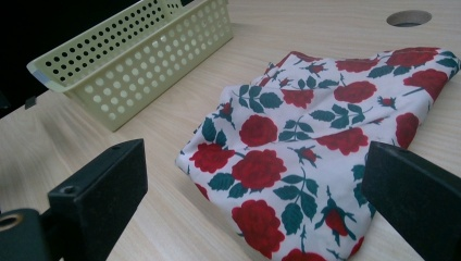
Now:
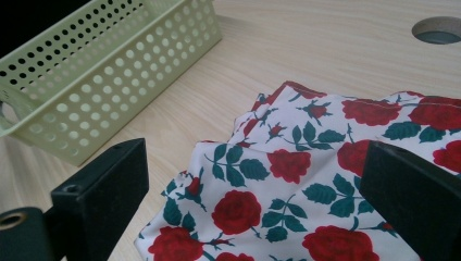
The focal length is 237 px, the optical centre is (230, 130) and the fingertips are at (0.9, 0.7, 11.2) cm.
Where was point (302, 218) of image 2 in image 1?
[310, 132]
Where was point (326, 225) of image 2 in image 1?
[328, 134]
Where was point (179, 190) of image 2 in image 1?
[215, 112]
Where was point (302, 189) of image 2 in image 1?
[309, 112]
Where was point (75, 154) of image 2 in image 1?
[114, 119]
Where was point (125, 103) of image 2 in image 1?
[155, 80]
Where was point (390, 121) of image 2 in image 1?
[372, 67]
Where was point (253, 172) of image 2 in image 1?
[270, 102]
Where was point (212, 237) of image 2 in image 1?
[240, 148]
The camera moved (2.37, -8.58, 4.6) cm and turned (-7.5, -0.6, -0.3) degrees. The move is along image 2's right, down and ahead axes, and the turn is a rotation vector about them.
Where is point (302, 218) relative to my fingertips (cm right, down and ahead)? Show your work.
Match in image 1: (310, 132)
Lens distortion: small
Without the rotation = (310, 132) rotated by (7.5, 0.6, 0.3) degrees = (313, 101)
Disparity in y = 101 - 218 = -117 px
Pixels from centre = 101 - 130 = -29 px
Depth = (focal length × move down - pixels from centre × move ahead) / disparity = (237 × (-8.58) - (-29) × 4.6) / (-117) = (-2033.46 - (-133.4)) / (-117) = -1900.06 / (-117) = 16.2 cm
Right of the camera = (x - centre x) × depth / focal length = (302 - 230) × 16.2 / 237 = 4.9 cm
Down from the camera = (y - centre y) × depth / focal length = (218 - 130) × 16.2 / 237 = 6.0 cm
From the fingertips = (right, down, depth) - fingertips = (4.9, 6.0, 16.2) - (0.9, 0.7, 11.2) = (4.0, 5.3, 5.0) cm
If I closed now, would that point be between the fingertips? no
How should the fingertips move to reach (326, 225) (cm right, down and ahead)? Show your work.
Match in image 1: (328, 134)
Lens distortion: small
Without the rotation = (328, 134) rotated by (7.5, 0.6, 0.3) degrees = (332, 103)
Disparity in y = 103 - 225 = -122 px
Pixels from centre = 103 - 130 = -27 px
Depth = (focal length × move down - pixels from centre × move ahead) / disparity = (237 × (-8.58) - (-27) × 4.6) / (-122) = (-2033.46 - (-124.2)) / (-122) = -1909.26 / (-122) = 15.6 cm
Right of the camera = (x - centre x) × depth / focal length = (326 - 230) × 15.6 / 237 = 6.3 cm
Down from the camera = (y - centre y) × depth / focal length = (225 - 130) × 15.6 / 237 = 6.3 cm
From the fingertips = (right, down, depth) - fingertips = (6.3, 6.3, 15.6) - (0.9, 0.7, 11.2) = (5.4, 5.6, 4.4) cm
If I closed now, would that point be between the fingertips? no
